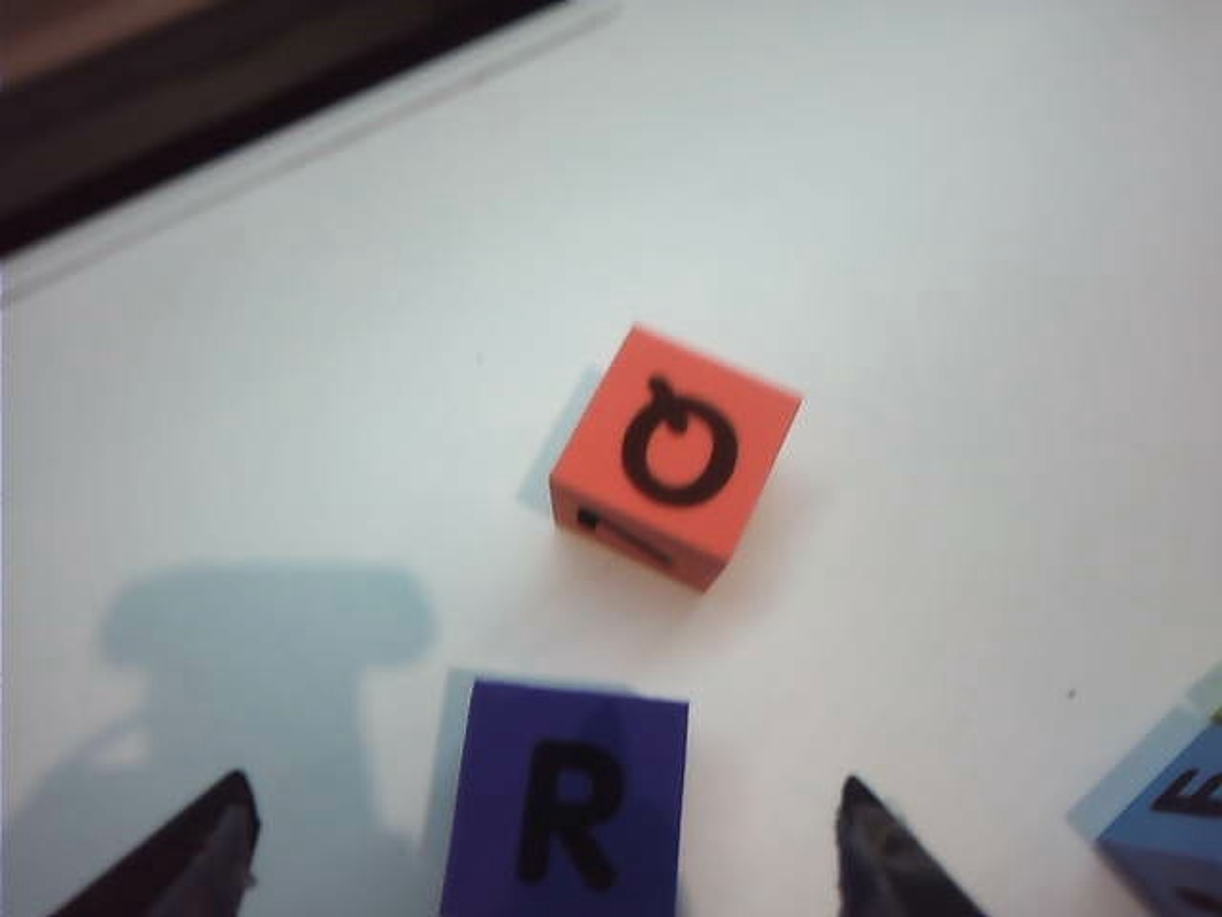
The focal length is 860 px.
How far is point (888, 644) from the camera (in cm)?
26.0
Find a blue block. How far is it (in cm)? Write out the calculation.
Position in the image: (569, 778)
Edges: (459, 797), (679, 820)
Apparent size = √((679 − 459)² + (820 − 797)²) = 221 px
Physical size ≈ 4.9 cm
Depth = focal length × physical size ÷ apparent size = 860 × 4.9 ÷ 221 = 19.1 cm
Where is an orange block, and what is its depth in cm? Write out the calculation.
Position in the image: (659, 476)
Edges: (624, 552), (713, 359)
Apparent size = √((713 − 624)² + (552 − 359)²) = 213 px
Physical size ≈ 6.0 cm
Depth = focal length × physical size ÷ apparent size = 860 × 6.0 ÷ 213 = 24.2 cm
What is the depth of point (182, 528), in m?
0.26
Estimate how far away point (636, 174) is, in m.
0.31
